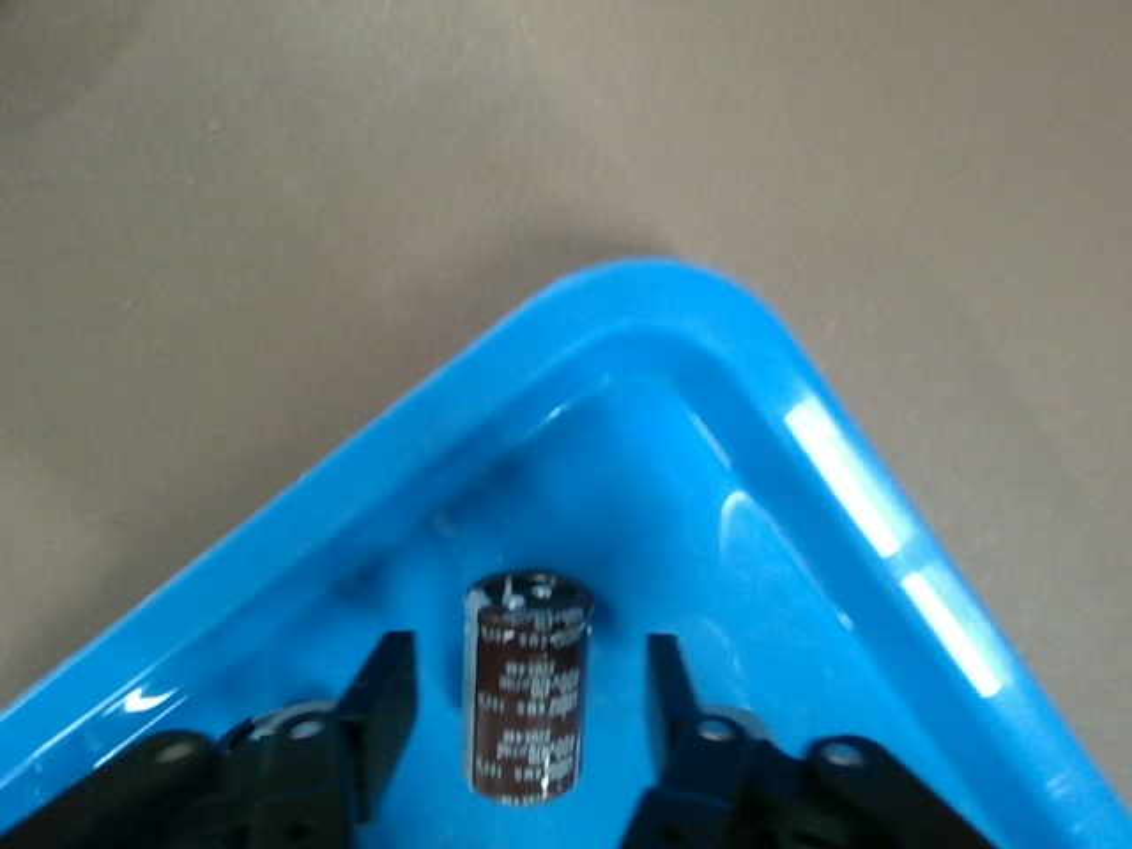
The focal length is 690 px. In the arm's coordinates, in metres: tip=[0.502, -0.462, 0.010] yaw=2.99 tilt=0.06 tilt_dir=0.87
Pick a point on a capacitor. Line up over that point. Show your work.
Capacitor: at (527, 618)
Where the gripper would land: (528, 691)
Offset right in the image ≈ 0.003 m
Offset up in the image ≈ 0.029 m
Image right, in the arm's axes = (cos(yaw), sin(yaw)) = (cos(2.99), sin(2.99)) = (-0.989, 0.151)
Image up, in the arm's axes = (-sin(yaw), cos(yaw)) = (-0.151, -0.989)
Move = offset right · image right + offset up · image up = 0.003 · (-0.989, 0.151) + 0.029 · (-0.151, -0.989) = (-0.007, -0.028) m
Goal = tip + move = (0.502, -0.462) + (-0.007, -0.028) = (0.495, -0.490) m
Length of the move = √((-0.007)² + (-0.028)²) = 0.029 m
Already lined up (within 0.02 m)? 0.029 ≥ 0.02, so no
